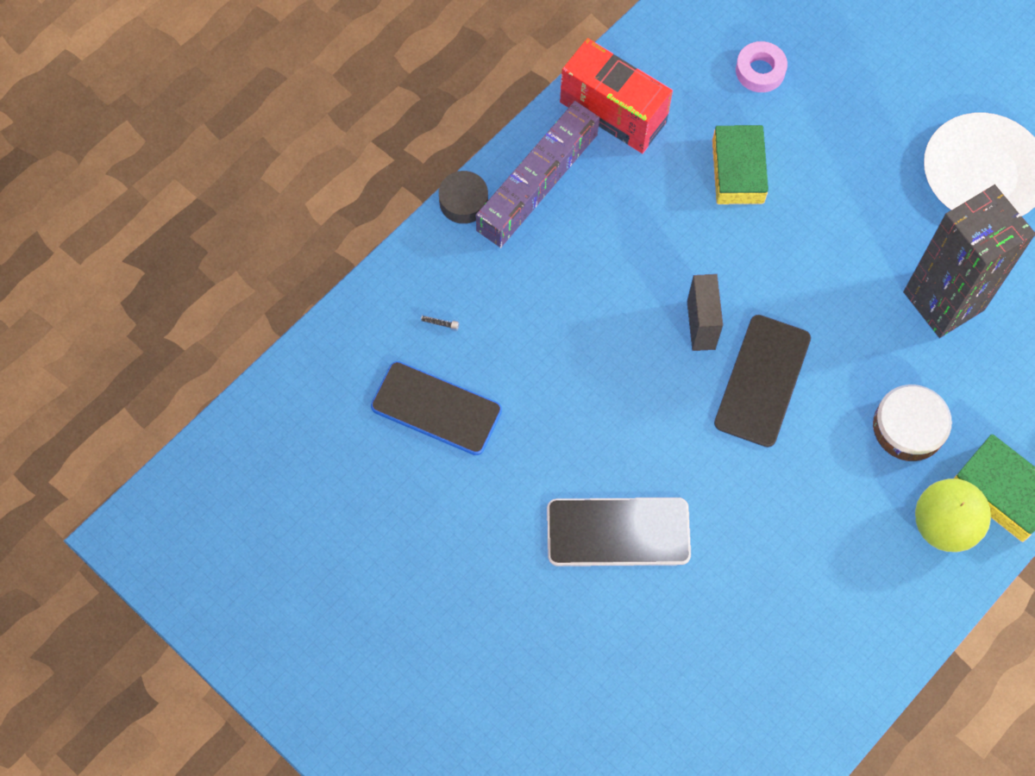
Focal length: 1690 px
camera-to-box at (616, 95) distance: 203 centimetres
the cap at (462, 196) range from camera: 205 centimetres
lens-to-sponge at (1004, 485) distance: 191 centimetres
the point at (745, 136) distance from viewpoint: 207 centimetres
